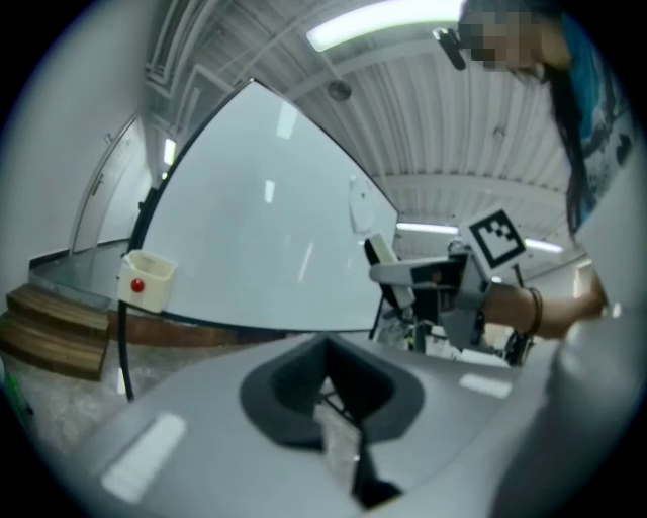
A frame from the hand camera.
Pixel <408, 252> from pixel <220, 342>, distance? Measure in feet. Just the number. 18.5
Pixel <221, 225> from pixel <210, 329>, distance? Measure in feet. Just the number. 5.1
Pixel <377, 279> from pixel <207, 152>, distance? Measure in feet. Just the number. 1.9
Work out how far pixel <207, 152> is from the camera's viewpoint. Measure in feet. Just the number. 1.1
